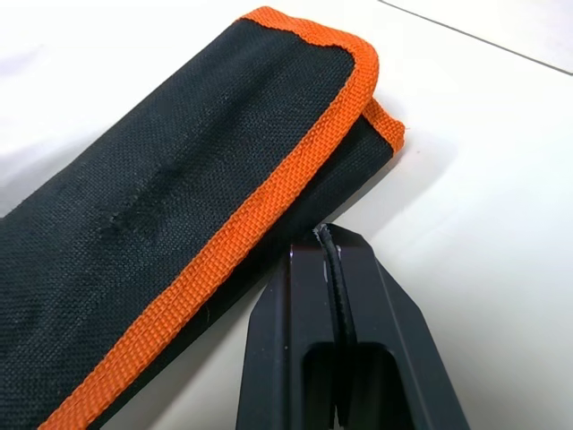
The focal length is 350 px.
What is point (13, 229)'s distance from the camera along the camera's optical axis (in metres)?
0.093

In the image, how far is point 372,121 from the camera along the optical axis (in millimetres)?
106

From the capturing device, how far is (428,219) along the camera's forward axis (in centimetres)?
10.0

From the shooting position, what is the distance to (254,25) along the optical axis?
0.380 ft

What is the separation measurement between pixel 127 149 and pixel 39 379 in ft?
0.195

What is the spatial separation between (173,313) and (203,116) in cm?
5.3

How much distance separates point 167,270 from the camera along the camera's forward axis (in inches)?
3.19

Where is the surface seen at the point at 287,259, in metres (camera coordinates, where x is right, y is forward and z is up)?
(0.000, 0.080, -0.011)

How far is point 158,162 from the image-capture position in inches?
3.63

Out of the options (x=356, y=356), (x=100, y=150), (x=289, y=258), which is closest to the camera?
(x=356, y=356)

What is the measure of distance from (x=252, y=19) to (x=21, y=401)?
121 mm

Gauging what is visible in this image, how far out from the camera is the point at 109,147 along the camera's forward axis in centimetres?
10.2

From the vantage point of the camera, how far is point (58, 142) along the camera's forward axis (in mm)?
139

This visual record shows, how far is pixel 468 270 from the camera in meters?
0.091

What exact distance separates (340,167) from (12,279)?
8.9 centimetres

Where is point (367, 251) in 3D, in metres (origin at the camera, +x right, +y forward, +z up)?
(0.018, 0.077, -0.009)

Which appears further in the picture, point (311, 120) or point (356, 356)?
point (311, 120)

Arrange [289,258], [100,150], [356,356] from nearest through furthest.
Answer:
1. [356,356]
2. [289,258]
3. [100,150]

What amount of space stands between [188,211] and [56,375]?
4.4cm

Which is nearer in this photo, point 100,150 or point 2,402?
point 2,402

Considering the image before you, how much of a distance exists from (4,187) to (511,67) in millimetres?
192

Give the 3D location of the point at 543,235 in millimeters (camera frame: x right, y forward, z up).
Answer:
(70, 94, -6)

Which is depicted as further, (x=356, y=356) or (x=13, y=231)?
(x=13, y=231)
